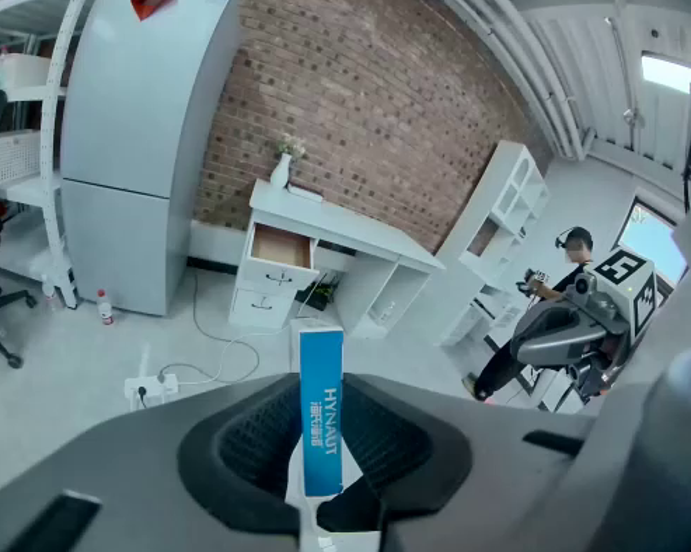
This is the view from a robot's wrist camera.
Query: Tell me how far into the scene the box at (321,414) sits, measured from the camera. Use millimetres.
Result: It's about 99 millimetres away.
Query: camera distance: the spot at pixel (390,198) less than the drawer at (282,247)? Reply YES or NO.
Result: NO
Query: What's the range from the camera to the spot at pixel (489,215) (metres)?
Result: Somewhere near 1.912 metres.
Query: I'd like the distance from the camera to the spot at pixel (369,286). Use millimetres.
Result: 1548 millimetres from the camera.
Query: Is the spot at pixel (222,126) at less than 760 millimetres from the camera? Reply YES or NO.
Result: NO
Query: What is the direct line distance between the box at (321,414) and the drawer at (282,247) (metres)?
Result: Somewhere around 1.088 metres.
